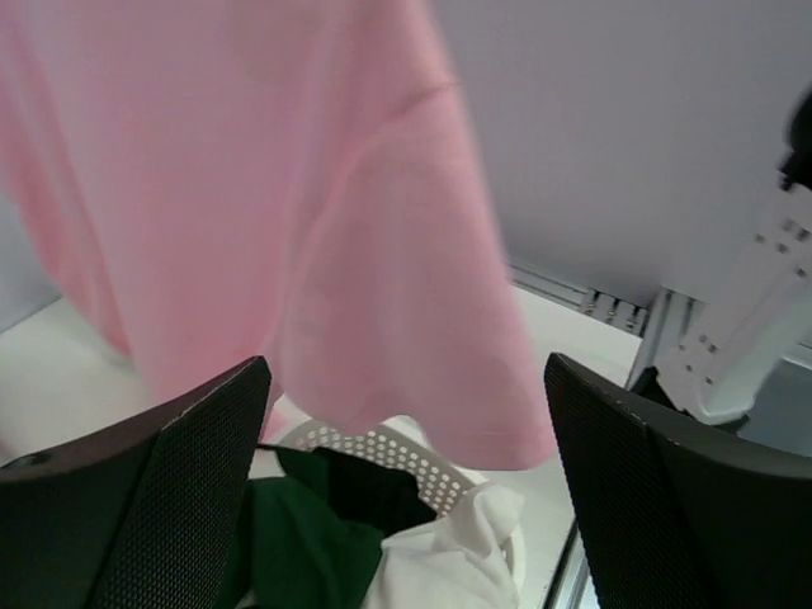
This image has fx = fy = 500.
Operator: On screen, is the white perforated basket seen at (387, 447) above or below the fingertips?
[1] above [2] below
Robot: 2
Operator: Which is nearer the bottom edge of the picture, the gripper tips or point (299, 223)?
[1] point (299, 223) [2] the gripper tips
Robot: 2
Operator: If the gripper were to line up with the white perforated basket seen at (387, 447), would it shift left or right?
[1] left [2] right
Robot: 1
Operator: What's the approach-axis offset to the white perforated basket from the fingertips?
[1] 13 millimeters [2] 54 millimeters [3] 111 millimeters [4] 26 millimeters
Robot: 3
